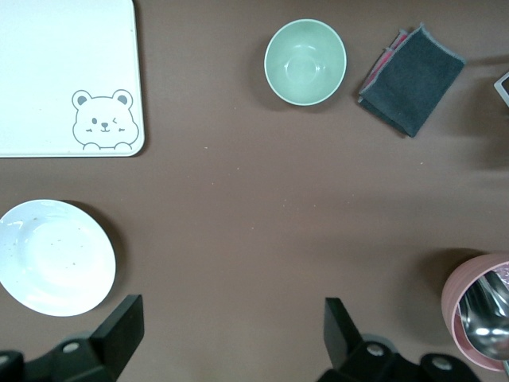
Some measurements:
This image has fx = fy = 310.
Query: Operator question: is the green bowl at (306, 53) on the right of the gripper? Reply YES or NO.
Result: YES
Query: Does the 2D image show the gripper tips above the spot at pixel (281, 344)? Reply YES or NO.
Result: YES
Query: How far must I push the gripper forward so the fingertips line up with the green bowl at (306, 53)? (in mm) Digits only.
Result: 349
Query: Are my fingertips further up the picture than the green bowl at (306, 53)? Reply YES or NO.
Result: NO
